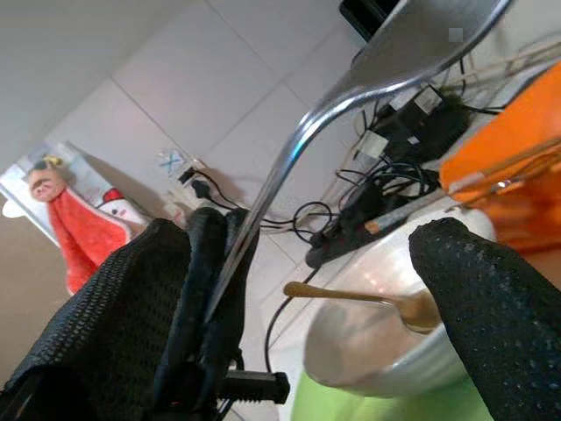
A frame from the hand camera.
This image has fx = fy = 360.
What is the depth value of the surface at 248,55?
around 832 mm

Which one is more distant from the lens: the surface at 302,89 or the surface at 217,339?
the surface at 302,89

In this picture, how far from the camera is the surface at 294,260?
around 844 mm

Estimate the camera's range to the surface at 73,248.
around 747 mm

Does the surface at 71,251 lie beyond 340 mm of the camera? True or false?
true

